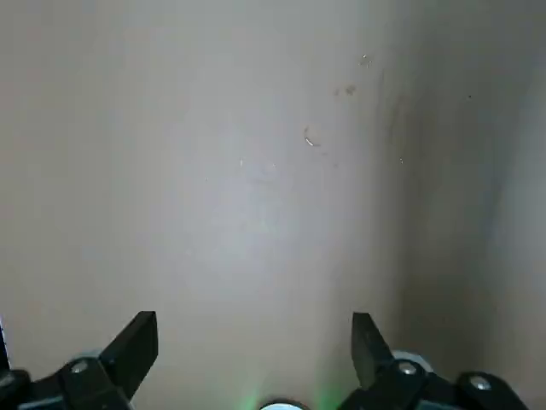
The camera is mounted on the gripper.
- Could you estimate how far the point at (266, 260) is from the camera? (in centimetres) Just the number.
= 64.4
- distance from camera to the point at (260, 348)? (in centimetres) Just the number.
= 69.6
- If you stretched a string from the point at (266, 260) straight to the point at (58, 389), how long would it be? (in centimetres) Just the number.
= 55.8
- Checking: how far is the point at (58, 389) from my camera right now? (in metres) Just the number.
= 0.090
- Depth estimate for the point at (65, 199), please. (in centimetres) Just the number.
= 66.4
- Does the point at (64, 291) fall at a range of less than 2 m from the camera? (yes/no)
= yes
